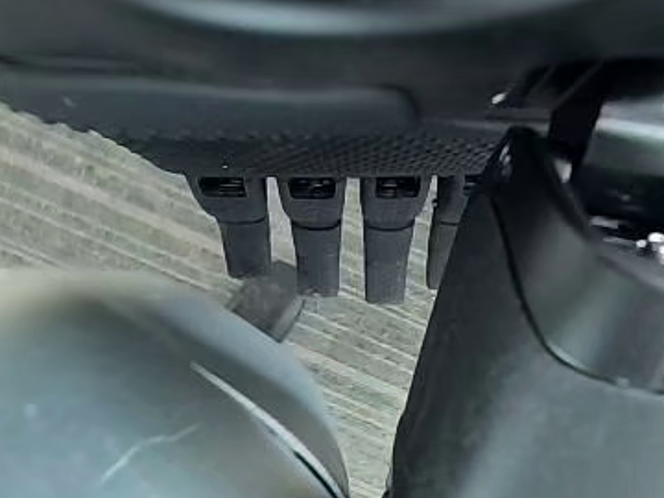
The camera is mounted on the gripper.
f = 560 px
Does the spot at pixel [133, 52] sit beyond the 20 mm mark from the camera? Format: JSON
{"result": true}
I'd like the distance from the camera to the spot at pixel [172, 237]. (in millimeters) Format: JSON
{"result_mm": 608}
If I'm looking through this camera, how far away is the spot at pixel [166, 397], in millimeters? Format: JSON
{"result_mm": 85}
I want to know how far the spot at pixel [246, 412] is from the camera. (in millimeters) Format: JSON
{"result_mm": 95}
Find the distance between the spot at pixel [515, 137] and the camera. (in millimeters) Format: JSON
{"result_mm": 64}
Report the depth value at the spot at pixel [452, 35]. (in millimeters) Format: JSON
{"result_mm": 51}
